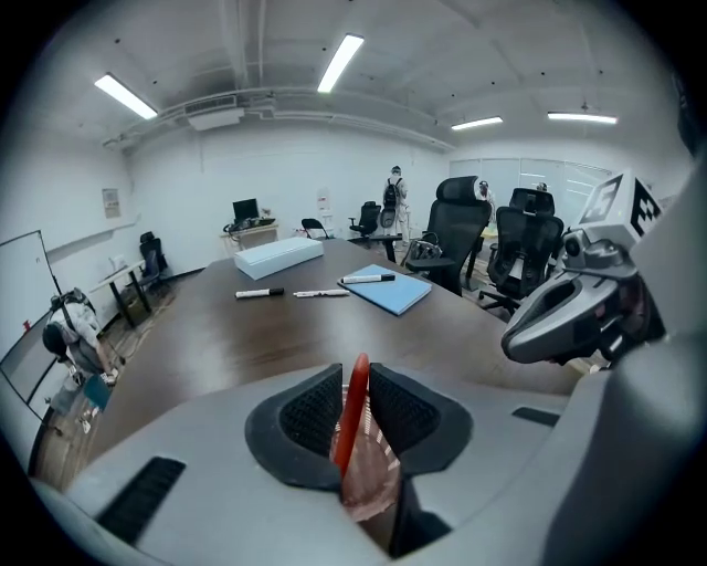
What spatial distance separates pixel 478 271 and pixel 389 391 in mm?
2905

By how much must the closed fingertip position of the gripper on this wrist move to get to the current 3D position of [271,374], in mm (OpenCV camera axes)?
(-135, 86, 109)

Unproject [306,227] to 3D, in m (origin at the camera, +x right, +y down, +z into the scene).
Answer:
(-0.810, -0.922, 2.646)

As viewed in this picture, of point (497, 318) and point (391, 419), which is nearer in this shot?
point (391, 419)

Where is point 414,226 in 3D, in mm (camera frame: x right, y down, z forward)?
(1749, -1655, 4602)

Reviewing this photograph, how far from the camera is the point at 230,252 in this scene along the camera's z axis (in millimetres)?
2424

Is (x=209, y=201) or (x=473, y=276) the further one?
(x=209, y=201)

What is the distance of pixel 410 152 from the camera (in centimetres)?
373.9

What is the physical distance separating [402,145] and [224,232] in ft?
15.14

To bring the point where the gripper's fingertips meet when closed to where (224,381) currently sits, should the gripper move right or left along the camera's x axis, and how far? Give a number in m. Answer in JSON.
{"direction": "left", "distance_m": 0.209}

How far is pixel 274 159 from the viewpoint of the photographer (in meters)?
2.74

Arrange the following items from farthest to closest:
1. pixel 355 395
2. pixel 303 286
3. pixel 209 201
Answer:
pixel 209 201 > pixel 303 286 > pixel 355 395

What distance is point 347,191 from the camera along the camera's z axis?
3.56 metres

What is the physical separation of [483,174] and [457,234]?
14.934 ft

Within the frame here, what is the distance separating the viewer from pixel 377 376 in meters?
0.10

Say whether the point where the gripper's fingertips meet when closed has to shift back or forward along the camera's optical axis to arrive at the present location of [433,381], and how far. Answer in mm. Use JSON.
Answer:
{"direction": "back", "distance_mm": 37}

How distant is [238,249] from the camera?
8.072ft

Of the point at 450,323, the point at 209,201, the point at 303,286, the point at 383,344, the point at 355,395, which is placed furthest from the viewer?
the point at 209,201

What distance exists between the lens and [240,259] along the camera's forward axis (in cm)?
57.0

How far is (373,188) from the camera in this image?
3758 mm

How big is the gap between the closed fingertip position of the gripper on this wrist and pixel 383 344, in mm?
172

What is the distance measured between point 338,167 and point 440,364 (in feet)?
13.48

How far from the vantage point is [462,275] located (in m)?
2.13

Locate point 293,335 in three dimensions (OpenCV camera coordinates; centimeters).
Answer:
(-11.6, 10.0, 29.5)

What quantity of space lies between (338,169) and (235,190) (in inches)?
87.16

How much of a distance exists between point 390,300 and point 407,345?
126mm

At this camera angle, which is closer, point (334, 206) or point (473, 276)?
point (473, 276)
